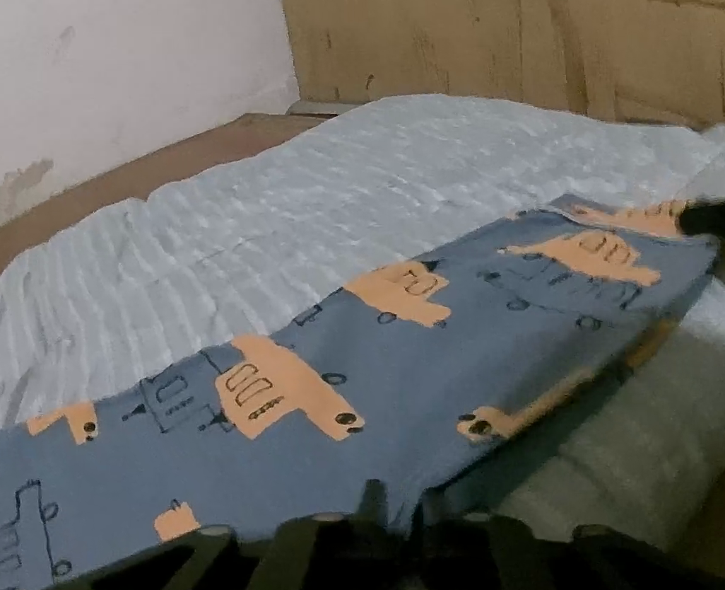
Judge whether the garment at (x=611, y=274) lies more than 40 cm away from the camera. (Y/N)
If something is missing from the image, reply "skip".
N
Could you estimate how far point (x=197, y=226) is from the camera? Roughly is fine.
46 cm
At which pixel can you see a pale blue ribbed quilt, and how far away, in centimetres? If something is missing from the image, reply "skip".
(x=258, y=233), 42 cm
